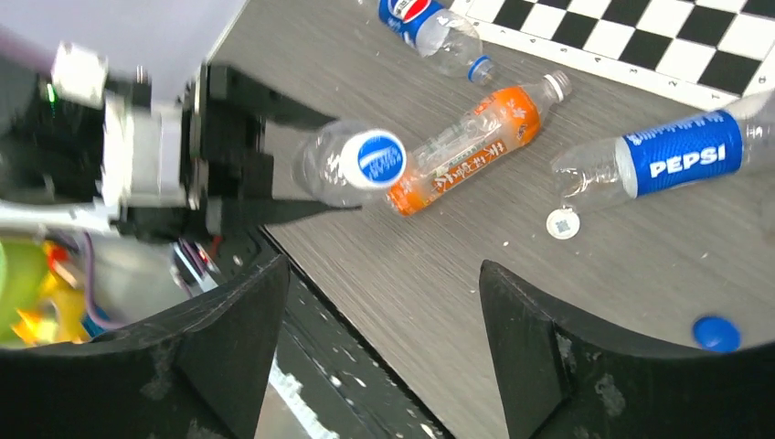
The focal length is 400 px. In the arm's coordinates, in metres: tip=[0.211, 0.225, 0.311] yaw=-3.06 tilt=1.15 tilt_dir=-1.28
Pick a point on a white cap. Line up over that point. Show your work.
White cap: at (372, 159)
Where the gripper would land: (504, 293)
Gap right in the image: about -0.021 m
Gap up in the image: about 0.057 m
Image right, in the arm's axes = (cos(yaw), sin(yaw)) = (cos(-3.06), sin(-3.06)) = (-0.997, -0.082)
Image up, in the arm's axes = (-sin(yaw), cos(yaw)) = (0.082, -0.997)
Move = gap right * image right + gap up * image up = -0.021 * (-0.997, -0.082) + 0.057 * (0.082, -0.997) = (0.026, -0.055) m
Goal = tip + move = (0.211, 0.225) + (0.026, -0.055) = (0.237, 0.170) m
Distance to move = sqrt(0.026^2 + (-0.055)^2) = 0.061 m
Lined up before moving (within 0.02 m)? 0.061 >= 0.02, so no
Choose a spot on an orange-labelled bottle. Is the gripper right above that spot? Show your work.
Orange-labelled bottle: at (499, 127)
Where the gripper would land: (504, 293)
Gap right in the image: about 0.014 m
Gap up in the image: about 0.156 m
Image right, in the arm's axes = (cos(yaw), sin(yaw)) = (cos(-3.06), sin(-3.06)) = (-0.997, -0.082)
Image up, in the arm's axes = (-sin(yaw), cos(yaw)) = (0.082, -0.997)
Move = gap right * image right + gap up * image up = 0.014 * (-0.997, -0.082) + 0.156 * (0.082, -0.997) = (-0.001, -0.157) m
Goal = tip + move = (0.211, 0.225) + (-0.001, -0.157) = (0.210, 0.068) m
Distance to move = sqrt((-0.001)^2 + (-0.157)^2) = 0.157 m
Lined up (within 0.02 m)? 0.157 >= 0.02, so no
